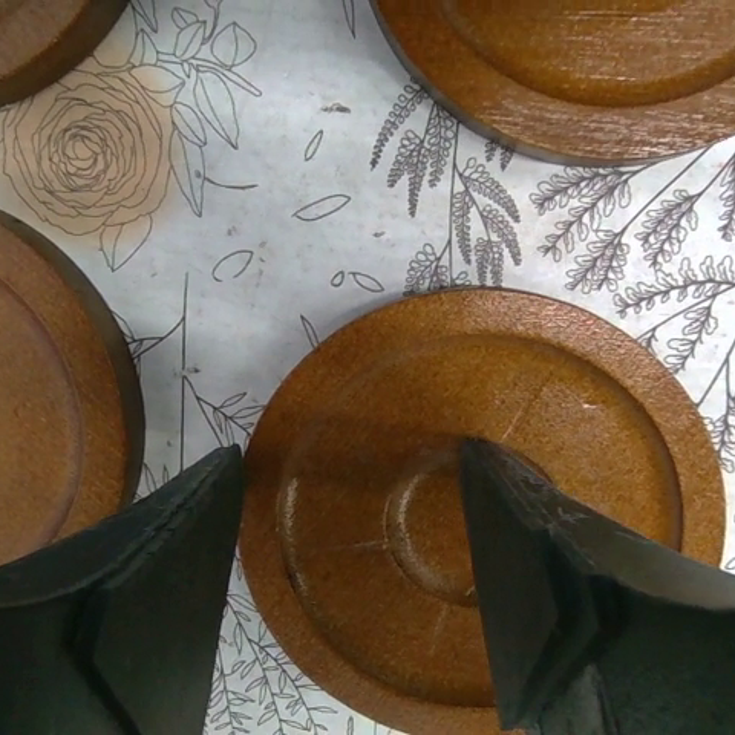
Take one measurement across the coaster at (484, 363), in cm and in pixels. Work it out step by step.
Physical size ≈ 10.6 cm
Opposite edges: (278, 638), (650, 353)
Apparent size = √((650 − 278)² + (638 − 353)²) = 469 px
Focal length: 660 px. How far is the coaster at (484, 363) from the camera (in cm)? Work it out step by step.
Depth = focal length × physical size / apparent size = 660 × 10.6 / 469 = 14.9 cm
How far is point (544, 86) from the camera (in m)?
0.131
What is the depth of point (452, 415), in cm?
14.7
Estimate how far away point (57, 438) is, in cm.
15.4
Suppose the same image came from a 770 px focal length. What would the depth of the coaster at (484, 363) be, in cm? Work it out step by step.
Depth = focal length × physical size / apparent size = 770 × 10.6 / 469 = 17.4 cm
